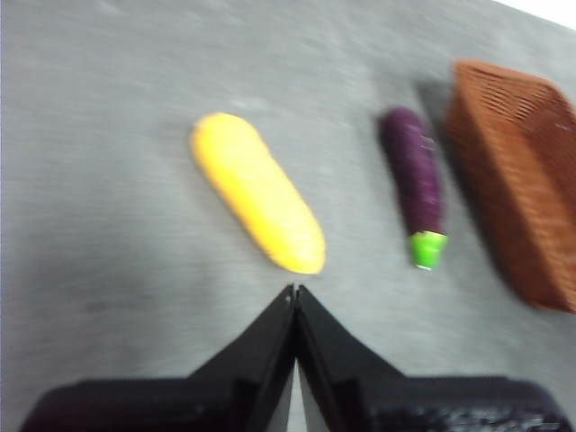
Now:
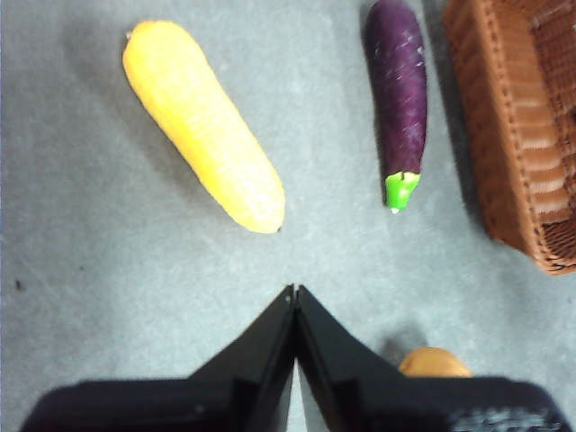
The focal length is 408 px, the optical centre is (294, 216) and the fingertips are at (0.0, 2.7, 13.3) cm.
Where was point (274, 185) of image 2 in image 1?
[312, 231]
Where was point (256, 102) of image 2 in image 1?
[296, 179]
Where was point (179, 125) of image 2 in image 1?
[234, 186]
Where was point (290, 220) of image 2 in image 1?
[327, 271]
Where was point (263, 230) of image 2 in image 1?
[304, 270]
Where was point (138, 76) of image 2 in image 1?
[203, 151]
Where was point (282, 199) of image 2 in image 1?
[321, 242]
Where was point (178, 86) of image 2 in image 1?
[236, 155]
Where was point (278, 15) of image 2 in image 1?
[312, 123]
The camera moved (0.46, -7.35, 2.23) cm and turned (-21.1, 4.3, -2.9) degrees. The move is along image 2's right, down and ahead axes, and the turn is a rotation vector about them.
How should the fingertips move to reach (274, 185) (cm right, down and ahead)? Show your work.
Match in image 1: (312, 231)
Lens distortion: small
With the camera's turn undone = (312, 231) rotated by (21.1, -4.3, 2.9) degrees = (284, 76)
Shift in y = 76 − 185 = -109 px
Pixels from centre = 76 − 216 = -140 px
Depth = (focal length × move down − pixels from centre × move ahead) / shift = (408 × (-7.35) − (-140) × 2.23) / (-109) = (-2998.8 − (-312.2)) / (-109) = -2686.6 / (-109) = 24.6 cm
Right of the camera = (x − centre x) × depth / focal length = (274 − 294) × 24.6 / 408 = -1.2 cm
Down from the camera = (y − centre y) × depth / focal length = (185 − 216) × 24.6 / 408 = -1.9 cm
Offset = (right, down, depth) − fingertips = (-1.2, -1.9, 24.6) − (0.0, 2.7, 13.3) = (-1.2, -4.6, 11.3) cm
If I closed now, would that point be between the fingertips? no
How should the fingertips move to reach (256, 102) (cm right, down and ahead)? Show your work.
Match in image 1: (296, 179)
Lens distortion: small
With the camera's turn undone = (296, 179) rotated by (21.1, -4.3, 2.9) degrees = (270, 14)
Shift in y = 14 − 102 = -88 px
Pixels from centre = 14 − 216 = -202 px
Depth = (focal length × move down − pixels from centre × move ahead) / shift = (408 × (-7.35) − (-202) × 2.23) / (-88) = (-2998.8 − (-450.46)) / (-88) = -2548.34 / (-88) = 29.0 cm
Right of the camera = (x − centre x) × depth / focal length = (256 − 294) × 29.0 / 408 = -2.7 cm
Down from the camera = (y − centre y) × depth / focal length = (102 − 216) × 29.0 / 408 = -8.1 cm
Offset = (right, down, depth) − fingertips = (-2.7, -8.1, 29.0) − (0.0, 2.7, 13.3) = (-2.7, -10.8, 15.7) cm
If I closed now, would that point be between the fingertips? no
